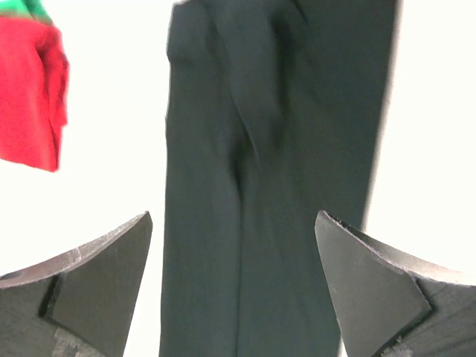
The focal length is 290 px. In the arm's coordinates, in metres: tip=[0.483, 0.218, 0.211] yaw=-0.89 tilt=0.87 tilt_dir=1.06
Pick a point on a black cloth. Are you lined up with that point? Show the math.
Black cloth: pixel (278, 79)
Spot straight below the gripper: (303, 185)
Offset right in the picture ≈ -0.022 m
Offset up in the picture ≈ 0.112 m
Picture right, in the arm's axes = (cos(yaw), sin(yaw)) = (cos(-0.89), sin(-0.89)) = (0.629, -0.777)
Picture up, in the arm's axes = (-sin(yaw), cos(yaw)) = (0.777, 0.629)
Move = offset right × picture right + offset up × picture up = -0.022 × (0.629, -0.777) + 0.112 × (0.777, 0.629) = (0.073, 0.088) m
New position = tip + move = (0.483, 0.218) + (0.073, 0.088) = (0.556, 0.306) m
Length of the move = √(0.073² + 0.088²) = 0.114 m
Lined up (within 0.02 m)? 0.114 ≥ 0.02, so no
